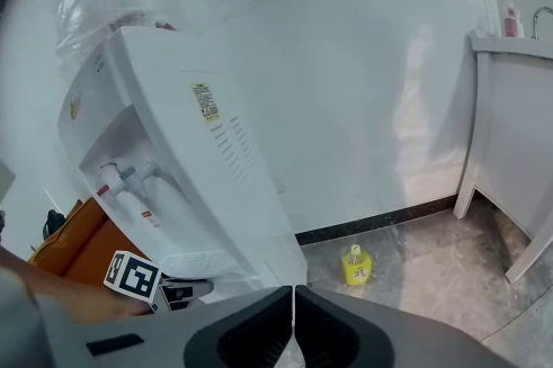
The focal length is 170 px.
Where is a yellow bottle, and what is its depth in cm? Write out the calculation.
Pixel: (356, 267)
Edge pixels: (342, 265), (371, 265)
Size in the image = 371 - 342 = 29 px
Physical size ≈ 9.6 cm
Distance from the camera = focal length * physical size / size in the image = 170 * 9.6 / 29 = 56.3 cm
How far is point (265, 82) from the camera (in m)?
0.400
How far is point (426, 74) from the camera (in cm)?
37.2
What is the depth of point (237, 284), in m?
0.341
